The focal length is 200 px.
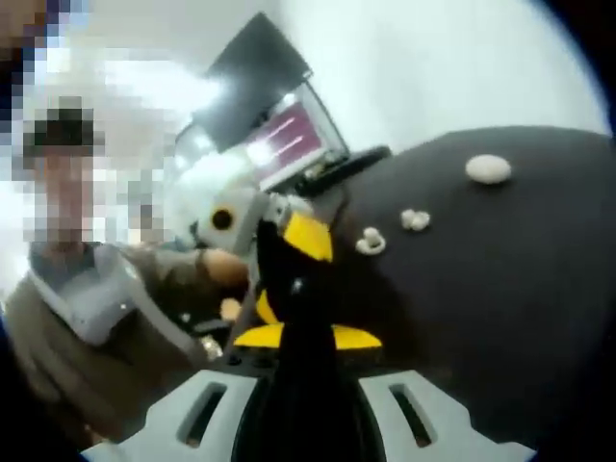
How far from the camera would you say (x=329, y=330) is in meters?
0.10

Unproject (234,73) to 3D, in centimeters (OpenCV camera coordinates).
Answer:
(-30.0, -64.6, 60.5)

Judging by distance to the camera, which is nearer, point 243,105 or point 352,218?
point 352,218

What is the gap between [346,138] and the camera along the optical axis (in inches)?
74.91

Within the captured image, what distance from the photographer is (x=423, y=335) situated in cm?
8.7

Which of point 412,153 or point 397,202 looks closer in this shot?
point 397,202

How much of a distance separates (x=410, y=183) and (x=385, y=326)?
276 mm

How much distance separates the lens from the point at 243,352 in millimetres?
74

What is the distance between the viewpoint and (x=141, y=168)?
2.36 meters

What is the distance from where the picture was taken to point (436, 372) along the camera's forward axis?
0.207ft

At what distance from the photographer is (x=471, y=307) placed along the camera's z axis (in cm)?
8.0

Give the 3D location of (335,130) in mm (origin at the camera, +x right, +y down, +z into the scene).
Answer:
(291, -1091, 1987)

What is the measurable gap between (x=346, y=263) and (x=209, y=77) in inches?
39.61

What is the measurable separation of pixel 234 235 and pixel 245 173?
254.2cm

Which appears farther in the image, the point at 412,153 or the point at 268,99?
the point at 268,99

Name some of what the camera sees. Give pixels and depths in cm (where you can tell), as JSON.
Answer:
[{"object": "black table", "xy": [500, 289]}, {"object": "lit monitor", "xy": [289, 130], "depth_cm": 72.6}, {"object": "white oval case", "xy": [488, 169]}, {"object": "white earphone", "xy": [370, 241], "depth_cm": 19.4}]

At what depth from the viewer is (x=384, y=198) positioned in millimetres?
311

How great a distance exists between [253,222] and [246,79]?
726 millimetres
